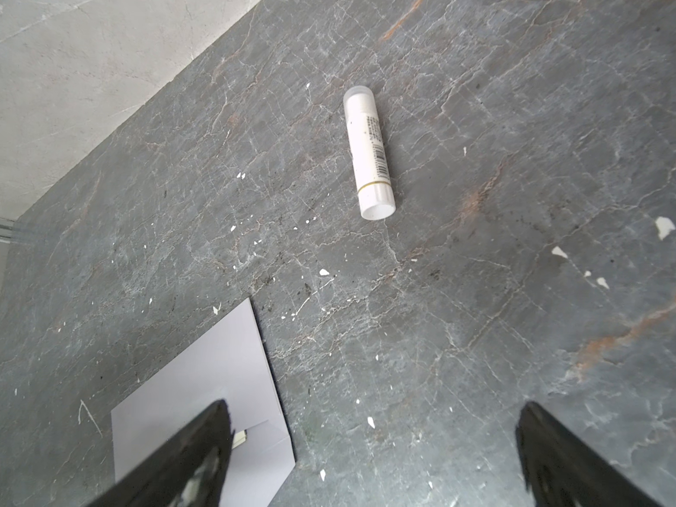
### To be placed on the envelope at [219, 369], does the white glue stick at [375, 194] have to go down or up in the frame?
down

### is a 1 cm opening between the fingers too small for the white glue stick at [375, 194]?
yes

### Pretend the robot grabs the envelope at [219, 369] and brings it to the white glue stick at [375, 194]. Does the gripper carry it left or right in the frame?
right

